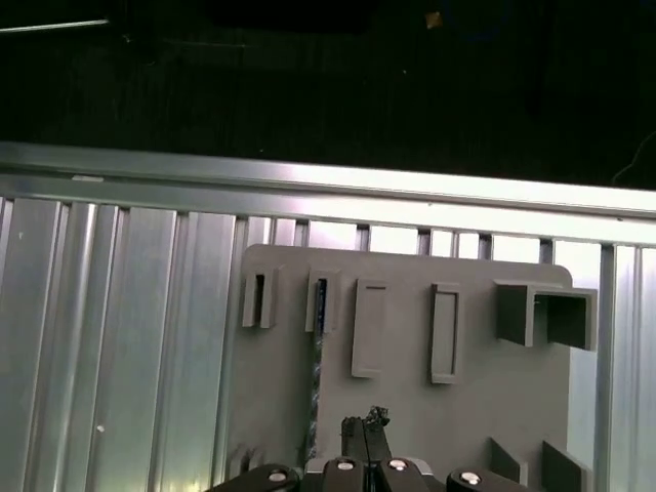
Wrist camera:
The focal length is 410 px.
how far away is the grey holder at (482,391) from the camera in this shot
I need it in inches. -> Approximately 9.9 inches.
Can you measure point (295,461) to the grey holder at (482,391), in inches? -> Approximately 4.9 inches.
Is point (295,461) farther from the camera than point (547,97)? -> No.
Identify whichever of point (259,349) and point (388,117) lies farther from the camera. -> Point (388,117).
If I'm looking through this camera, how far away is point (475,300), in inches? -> Approximately 10.0 inches.
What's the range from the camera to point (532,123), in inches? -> Approximately 42.4 inches.
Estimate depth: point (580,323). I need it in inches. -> Approximately 8.7 inches.
